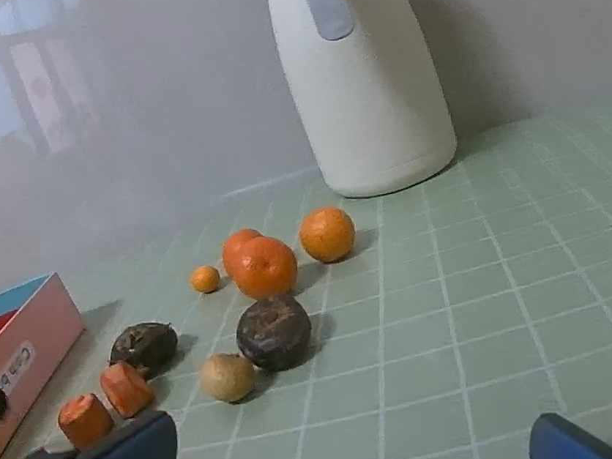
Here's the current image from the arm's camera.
- Choose which is longer in real life, the cream thermos jug or the pale round fruit located at (228, 377).
- The cream thermos jug.
- Answer right or left: where is the pale round fruit located at (228, 377) relative to the colourful cardboard box located at (8, 340) in the photo?
- Right.
- Does the dark fruit located at (272, 334) have a width below 8cm? Return a boolean.
- True
- Moving the cream thermos jug toward the pale round fruit located at (228, 377): is that a move to the left or to the right in this view?
- Left.
- What should the robot do to move the dark fruit located at (272, 334) to where the pale round fruit located at (228, 377) is? Give the distances along the camera's left/right, up/down and forward/back.
- Left by 2.0cm; down by 2.0cm; back by 1.9cm.
- The cream thermos jug won't move. To reach it, does the dark fruit located at (272, 334) go up or down in the image?
- Up.
- in the photo, does the colourful cardboard box located at (8, 340) have to go down or up to get to the cream thermos jug?
- Up.
